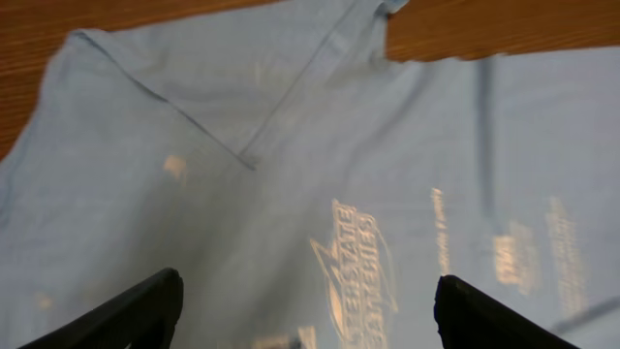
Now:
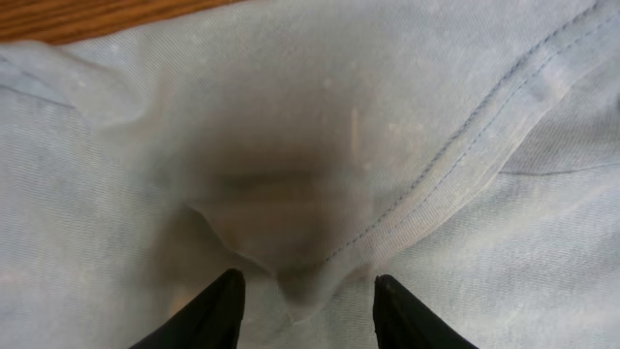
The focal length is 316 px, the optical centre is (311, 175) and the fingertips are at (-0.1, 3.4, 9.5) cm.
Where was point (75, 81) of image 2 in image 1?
[118, 49]
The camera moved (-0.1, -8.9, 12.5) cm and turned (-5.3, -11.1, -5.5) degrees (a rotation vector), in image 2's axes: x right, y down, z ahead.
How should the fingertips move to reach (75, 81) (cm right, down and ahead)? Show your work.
Same point in image 1: (118, 49)
Lens distortion: small
With the camera's turn undone = (118, 49) rotated by (5.3, 11.1, 5.5) degrees = (201, 12)
Disparity in x = 201 − 75 = 126 px
Pixels from centre = 201 − 311 = -110 px
Depth = (focal length × move right − pixels from centre × move ahead) / disparity = (316 × (-0.1) − (-110) × 12.5) / 126 = (-31.6 − (-1375)) / 126 = 1343.4 / 126 = 10.7 cm
Right of the camera = (x − centre x) × depth / focal length = (75 − 311) × 10.7 / 316 = -8.0 cm
Down from the camera = (y − centre y) × depth / focal length = (81 − 175) × 10.7 / 316 = -3.2 cm
Offset = (right, down, depth) − fingertips = (-8.0, -3.2, 10.7) − (-0.1, 3.4, 9.5) = (-7.9, -6.6, 1.2) cm
Between the fingers? no
